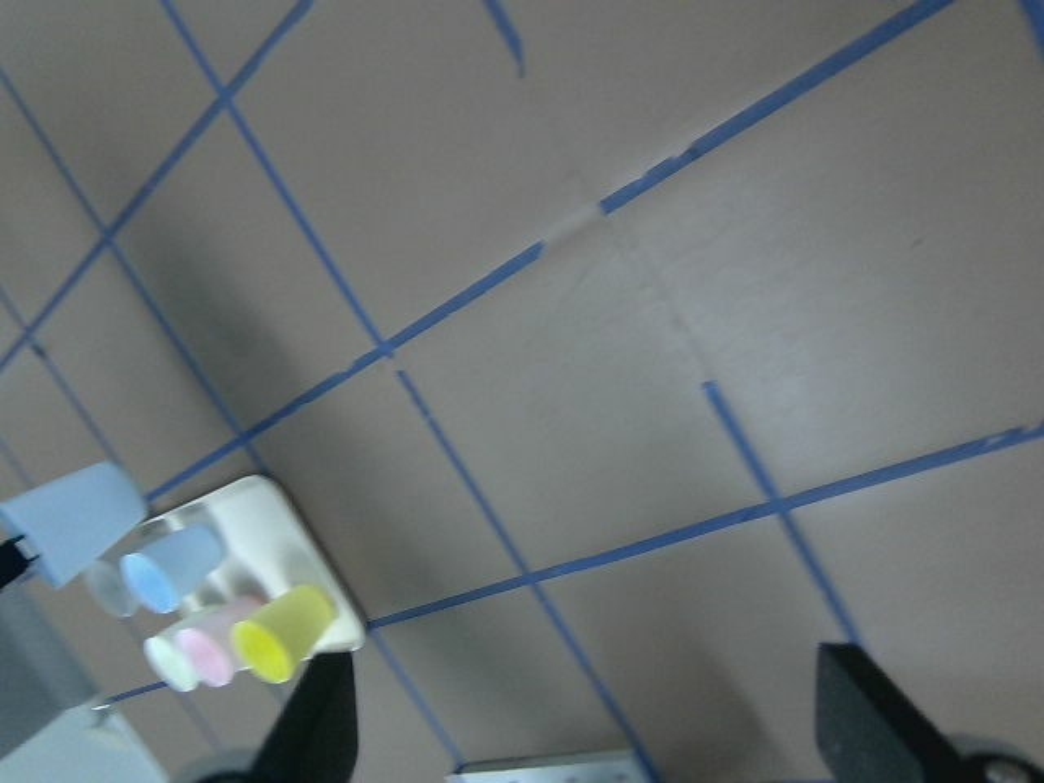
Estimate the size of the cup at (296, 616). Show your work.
True span: about 10.6 cm
Edge pixels: (249, 664), (322, 590)
Apparent span = sqrt((322 - 249)^2 + (664 - 590)^2) = 104 px
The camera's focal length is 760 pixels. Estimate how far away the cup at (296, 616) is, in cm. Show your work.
Distance from the camera = focal length * true span / apparent span = 760 * 10.6 / 104 = 77.5 cm
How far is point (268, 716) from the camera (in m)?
1.004
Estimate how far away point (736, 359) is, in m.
0.507
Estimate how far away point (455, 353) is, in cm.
61.4
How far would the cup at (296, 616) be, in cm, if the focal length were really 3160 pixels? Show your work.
Distance from the camera = focal length * true span / apparent span = 3160 * 10.6 / 104 = 322.1 cm
